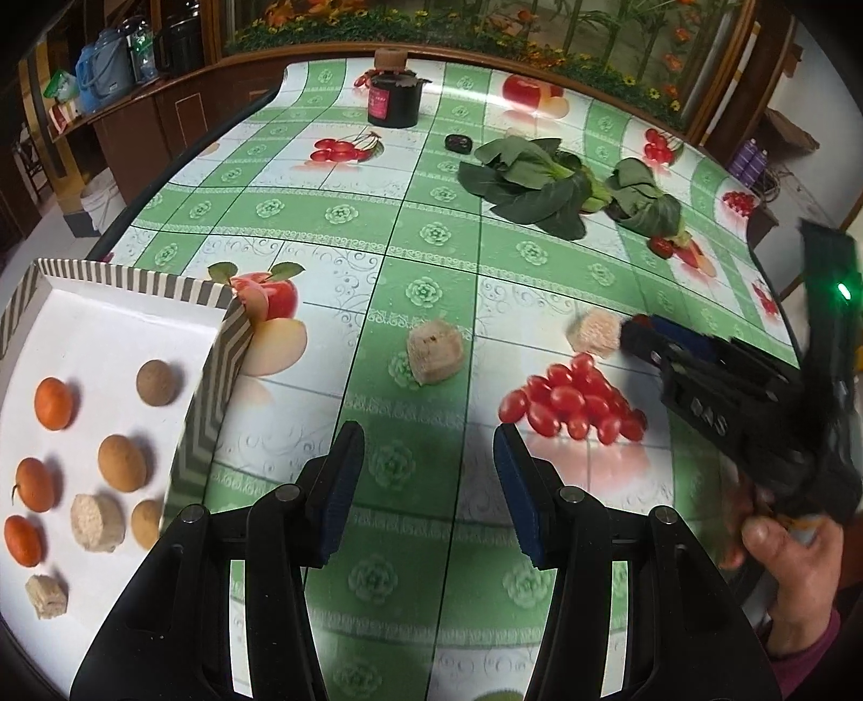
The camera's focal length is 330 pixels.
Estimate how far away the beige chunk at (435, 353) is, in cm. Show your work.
True span ≈ 2.7 cm
Edge pixels: (427, 322), (443, 380)
Span in pixels = sqrt((443 - 427)^2 + (380 - 322)^2) = 60 px
Distance from the camera = focal length * true span / span in pixels = 330 * 2.7 / 60 = 14.9 cm
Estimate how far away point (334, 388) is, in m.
0.154
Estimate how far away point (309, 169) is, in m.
0.242
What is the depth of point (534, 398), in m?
0.165
